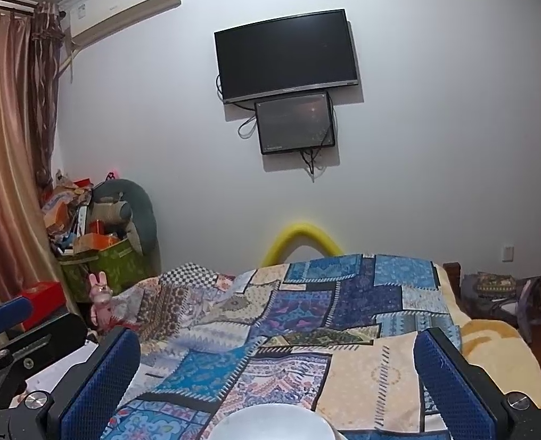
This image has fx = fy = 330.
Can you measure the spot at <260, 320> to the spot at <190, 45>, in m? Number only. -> 1.64
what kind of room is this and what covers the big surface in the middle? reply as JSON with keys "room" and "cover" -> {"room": "bedroom", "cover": "patchwork quilt"}
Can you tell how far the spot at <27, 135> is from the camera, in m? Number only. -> 1.71
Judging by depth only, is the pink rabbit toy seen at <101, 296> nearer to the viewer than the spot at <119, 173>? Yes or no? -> Yes
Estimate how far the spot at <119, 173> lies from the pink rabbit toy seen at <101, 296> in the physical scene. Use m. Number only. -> 1.11
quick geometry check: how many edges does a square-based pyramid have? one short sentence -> A square-based pyramid has eight edges.
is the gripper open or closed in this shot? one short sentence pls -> The gripper is open, with its jaws wide apart.
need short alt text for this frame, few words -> Patchwork-covered bed below wall-mounted screens
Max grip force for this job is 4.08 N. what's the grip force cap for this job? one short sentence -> The grip force cap is 4.08 N.
